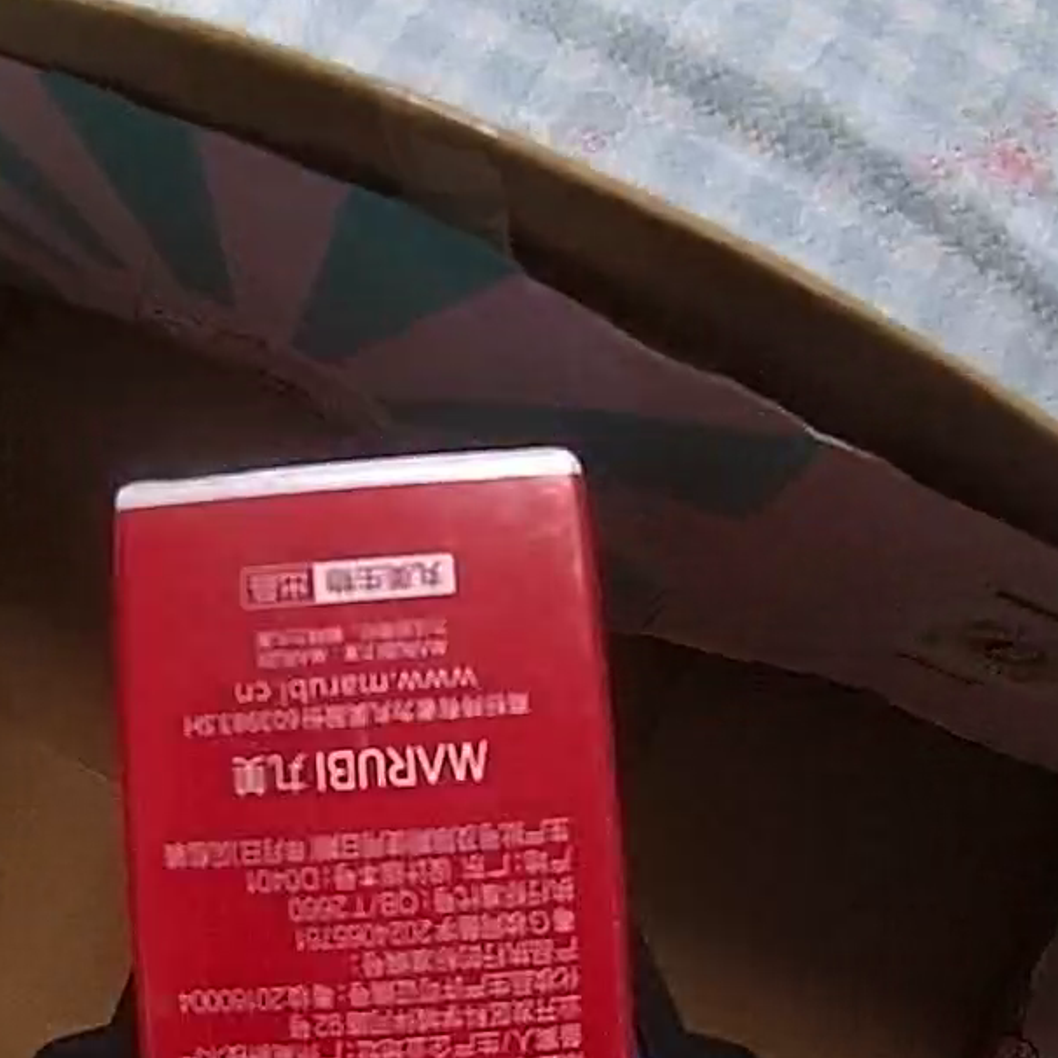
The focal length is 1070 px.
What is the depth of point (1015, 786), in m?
0.163
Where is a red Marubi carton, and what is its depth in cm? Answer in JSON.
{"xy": [370, 791], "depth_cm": 8.5}
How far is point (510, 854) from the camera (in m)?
0.084
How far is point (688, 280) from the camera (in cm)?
8.3
